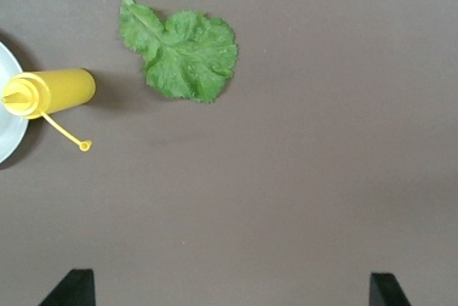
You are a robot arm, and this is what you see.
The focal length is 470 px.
The estimated width of the leaf is 0.14 m.
The Euclidean distance from the yellow squeeze bottle seen at 34,95 to the leaf seen at 189,50 measures 0.20 m.
Of the two, the leaf and the yellow squeeze bottle, the one nearest the camera is the yellow squeeze bottle.
